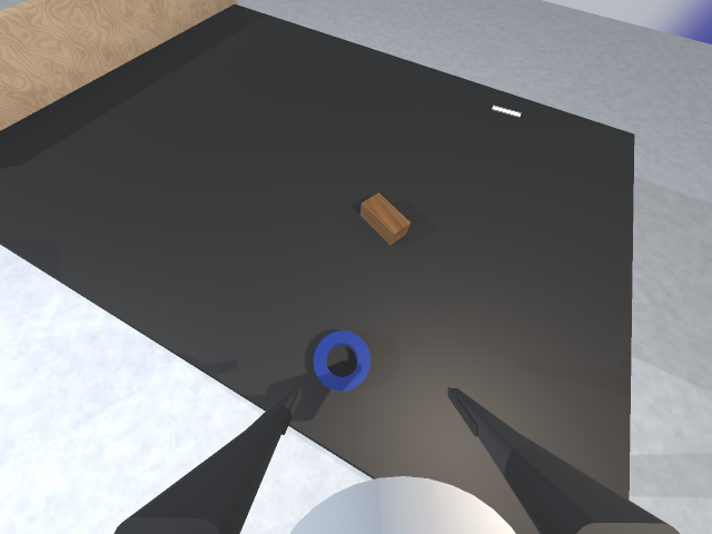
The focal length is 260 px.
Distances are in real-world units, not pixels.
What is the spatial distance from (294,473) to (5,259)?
66.64 inches

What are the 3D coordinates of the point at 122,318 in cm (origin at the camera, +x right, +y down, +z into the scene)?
(-25.3, 5.6, 28.5)

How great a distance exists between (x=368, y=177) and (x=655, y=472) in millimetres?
1593

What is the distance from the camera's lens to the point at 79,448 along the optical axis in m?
0.95

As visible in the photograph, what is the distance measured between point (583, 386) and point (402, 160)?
368mm

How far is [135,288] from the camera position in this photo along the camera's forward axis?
30.1cm

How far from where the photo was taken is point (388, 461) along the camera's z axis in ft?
0.79

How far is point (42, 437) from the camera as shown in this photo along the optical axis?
963 millimetres

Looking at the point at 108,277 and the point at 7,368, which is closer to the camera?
the point at 108,277

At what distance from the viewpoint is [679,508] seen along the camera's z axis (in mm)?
967

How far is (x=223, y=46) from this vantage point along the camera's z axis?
1.791 feet

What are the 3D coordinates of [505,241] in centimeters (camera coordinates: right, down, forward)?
(20.4, -3.4, 35.8)

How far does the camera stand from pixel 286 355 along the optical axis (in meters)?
0.28

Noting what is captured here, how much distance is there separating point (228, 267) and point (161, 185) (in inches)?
6.87

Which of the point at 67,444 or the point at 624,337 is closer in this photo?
the point at 624,337

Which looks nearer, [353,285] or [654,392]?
[353,285]

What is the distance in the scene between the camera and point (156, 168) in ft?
1.26

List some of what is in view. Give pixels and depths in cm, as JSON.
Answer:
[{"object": "block", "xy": [384, 218], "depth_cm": 33.4}]
